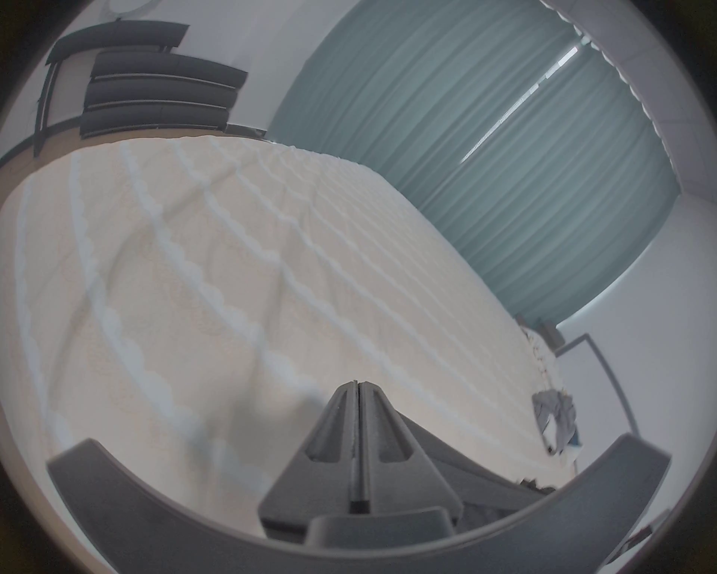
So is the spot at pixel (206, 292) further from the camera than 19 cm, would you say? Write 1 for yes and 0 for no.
0
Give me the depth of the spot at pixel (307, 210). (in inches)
11.9 in.
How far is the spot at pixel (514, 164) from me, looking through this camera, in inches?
37.5 in.
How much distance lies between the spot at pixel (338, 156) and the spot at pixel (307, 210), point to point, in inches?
60.0 in.
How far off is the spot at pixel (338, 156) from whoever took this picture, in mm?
1461 mm.
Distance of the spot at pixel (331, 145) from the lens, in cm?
143.3 cm.
